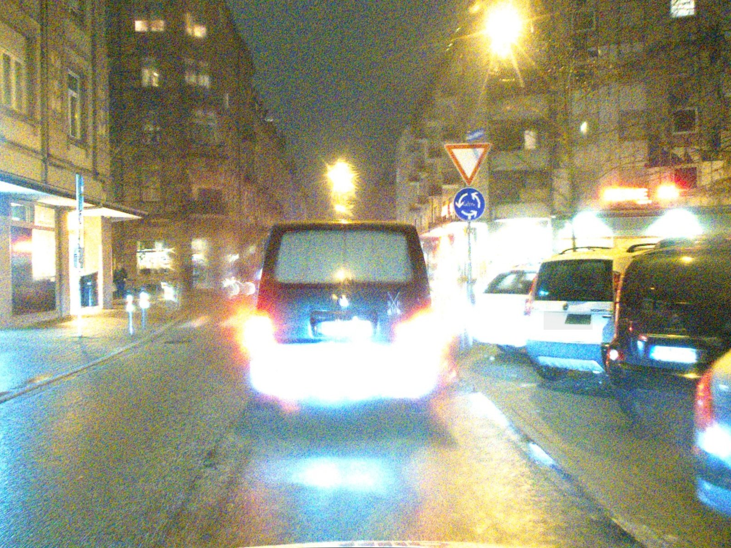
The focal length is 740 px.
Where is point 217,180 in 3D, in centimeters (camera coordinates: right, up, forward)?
(-963, 579, 4784)

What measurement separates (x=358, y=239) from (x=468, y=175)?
22.1ft

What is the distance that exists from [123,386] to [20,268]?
9550mm

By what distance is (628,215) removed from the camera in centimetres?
3652

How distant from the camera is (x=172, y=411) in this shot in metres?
7.78

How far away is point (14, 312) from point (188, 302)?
5419 millimetres

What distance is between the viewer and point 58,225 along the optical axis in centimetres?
2022

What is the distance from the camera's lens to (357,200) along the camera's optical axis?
22.8ft

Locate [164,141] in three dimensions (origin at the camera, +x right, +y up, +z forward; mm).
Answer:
(-12759, 8002, 46566)

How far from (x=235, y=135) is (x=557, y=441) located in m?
53.0

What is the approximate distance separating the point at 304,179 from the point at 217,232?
4271 centimetres

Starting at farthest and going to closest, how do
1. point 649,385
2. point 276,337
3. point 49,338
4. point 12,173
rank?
point 12,173
point 49,338
point 276,337
point 649,385

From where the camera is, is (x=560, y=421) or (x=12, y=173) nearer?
(x=560, y=421)

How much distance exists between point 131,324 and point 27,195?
13.7 feet

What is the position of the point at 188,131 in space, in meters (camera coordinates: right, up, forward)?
(-11.30, 8.67, 46.85)

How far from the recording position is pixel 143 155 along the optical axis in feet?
152

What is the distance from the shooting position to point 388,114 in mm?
13381

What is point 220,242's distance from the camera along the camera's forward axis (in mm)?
48567

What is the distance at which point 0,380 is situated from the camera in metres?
9.96

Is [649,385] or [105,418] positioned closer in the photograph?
[649,385]

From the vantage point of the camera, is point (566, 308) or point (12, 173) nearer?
point (566, 308)

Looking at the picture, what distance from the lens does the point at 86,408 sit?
800 centimetres

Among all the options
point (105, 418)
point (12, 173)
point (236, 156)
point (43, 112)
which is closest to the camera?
point (105, 418)
